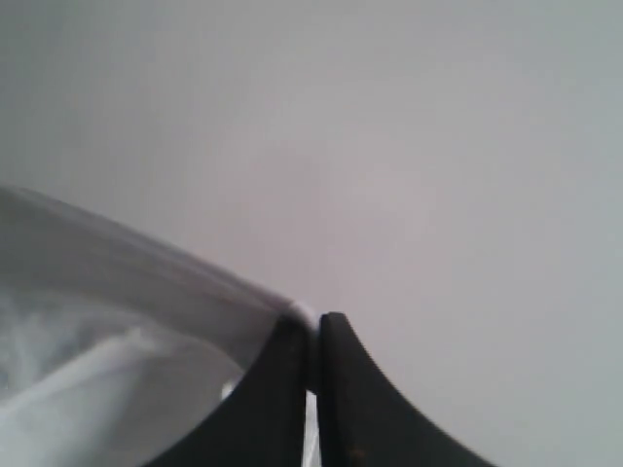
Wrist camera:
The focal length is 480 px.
Query: Say how far pixel column 564, row 230 is from pixel column 446, row 59. I need it in cm.
Result: The distance is about 16.7 centimetres.
Query: I'm wondering how far pixel column 279, row 132 is from pixel column 421, row 153. I need it in cm.
Result: Roughly 11.6 centimetres.
Query: Estimate the distance from the camera to pixel column 420, row 70. I need it in cm.
Result: It's about 38.4 centimetres away.
Query: From the camera's point of view, is pixel column 421, row 153 more than 60 centimetres away? (yes/no)
Result: No
Query: Estimate the distance from the camera to pixel column 485, row 116. I need it in cm.
Result: It's roughly 38.6 centimetres from the lens.
Query: How far away from the viewer does pixel column 519, row 319 sit? I need it in cm.
Result: Roughly 39.4 centimetres.
Query: Find the distance between pixel column 420, row 70 and pixel column 519, row 319. I need it in cm.
Result: Roughly 21.7 centimetres in a straight line.
